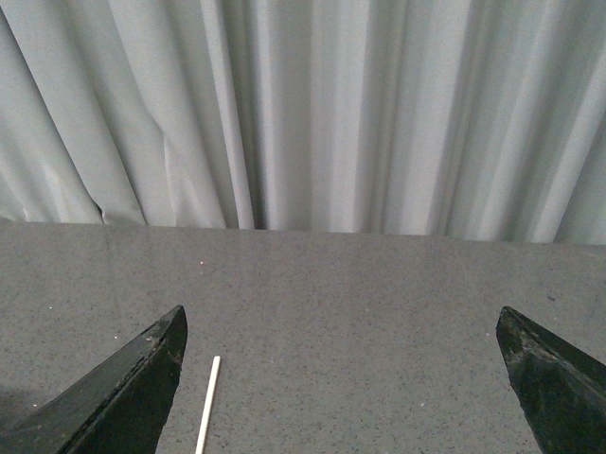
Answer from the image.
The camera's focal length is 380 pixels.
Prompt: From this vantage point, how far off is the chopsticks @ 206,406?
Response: About 388 millimeters from the camera.

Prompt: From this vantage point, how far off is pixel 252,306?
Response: About 522 millimeters from the camera.

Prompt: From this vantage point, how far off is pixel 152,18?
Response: About 498 millimeters from the camera.

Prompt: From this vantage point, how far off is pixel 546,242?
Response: About 664 millimeters from the camera.

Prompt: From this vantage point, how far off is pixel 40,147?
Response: About 634 millimeters from the camera.

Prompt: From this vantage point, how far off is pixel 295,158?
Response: About 656 millimeters from the camera.

